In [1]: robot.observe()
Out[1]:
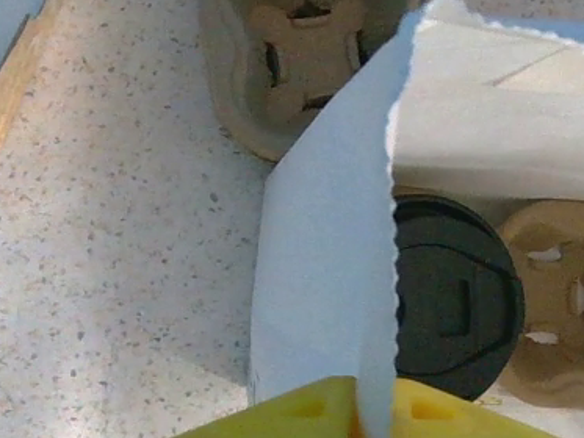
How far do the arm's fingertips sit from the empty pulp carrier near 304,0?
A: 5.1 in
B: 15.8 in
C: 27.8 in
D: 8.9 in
D
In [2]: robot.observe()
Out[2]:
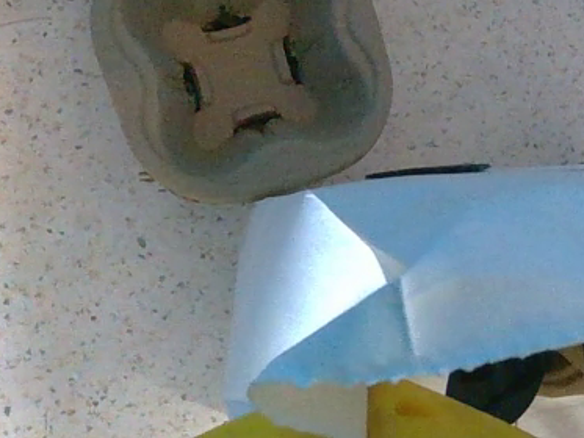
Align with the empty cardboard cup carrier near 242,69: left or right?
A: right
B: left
B
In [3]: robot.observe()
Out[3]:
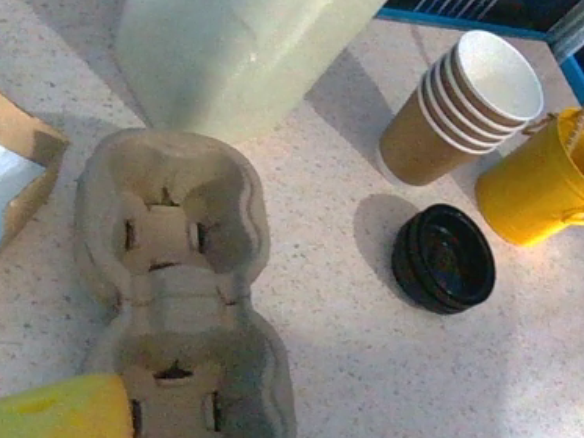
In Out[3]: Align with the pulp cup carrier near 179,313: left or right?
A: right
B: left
B
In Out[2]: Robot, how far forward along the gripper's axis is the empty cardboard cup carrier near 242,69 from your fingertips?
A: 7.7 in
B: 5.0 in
A
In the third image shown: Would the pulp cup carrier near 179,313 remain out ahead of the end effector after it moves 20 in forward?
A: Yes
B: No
B
